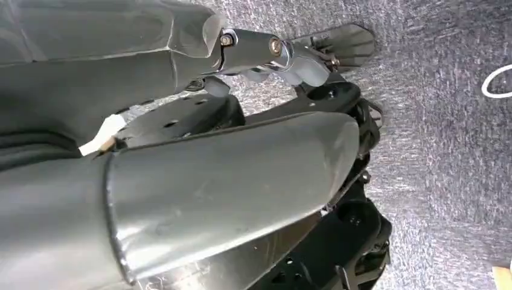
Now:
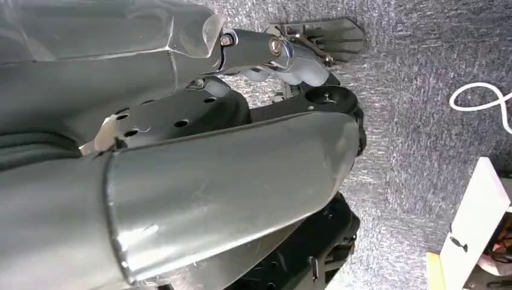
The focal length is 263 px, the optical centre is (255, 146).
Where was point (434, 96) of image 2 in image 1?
[463, 87]
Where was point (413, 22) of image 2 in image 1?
[424, 14]
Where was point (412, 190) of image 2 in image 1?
[458, 193]
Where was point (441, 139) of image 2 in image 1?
[481, 132]
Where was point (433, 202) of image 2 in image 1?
[488, 205]
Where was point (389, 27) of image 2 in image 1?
[399, 24]
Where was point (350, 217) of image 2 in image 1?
[378, 221]
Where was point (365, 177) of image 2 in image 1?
[402, 184]
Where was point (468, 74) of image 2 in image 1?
[497, 57]
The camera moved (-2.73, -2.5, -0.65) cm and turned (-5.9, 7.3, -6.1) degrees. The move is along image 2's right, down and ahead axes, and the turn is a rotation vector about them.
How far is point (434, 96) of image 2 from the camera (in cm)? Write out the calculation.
Match in image 1: (463, 87)
Lens distortion: small
Without the rotation = (463, 87) rotated by (5.9, -7.3, 6.1) degrees = (423, 84)
Disparity in y = 84 - 96 = -12 px
Pixels from centre = 84 - 146 = -62 px
Depth = (focal length * move down - pixels from centre * move ahead) / disparity = (263 * (-2.5) - (-62) * (-0.65)) / (-12) = (-657.5 - 40.3) / (-12) = -697.8 / (-12) = 58.1 cm
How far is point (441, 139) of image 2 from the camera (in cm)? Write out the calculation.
Match in image 1: (481, 132)
Lens distortion: small
Without the rotation = (481, 132) rotated by (5.9, -7.3, 6.1) degrees = (431, 128)
Disparity in y = 128 - 139 = -11 px
Pixels from centre = 128 - 146 = -18 px
Depth = (focal length * move down - pixels from centre * move ahead) / disparity = (263 * (-2.5) - (-18) * (-0.65)) / (-11) = (-657.5 - 11.7) / (-11) = -669.2 / (-11) = 60.8 cm
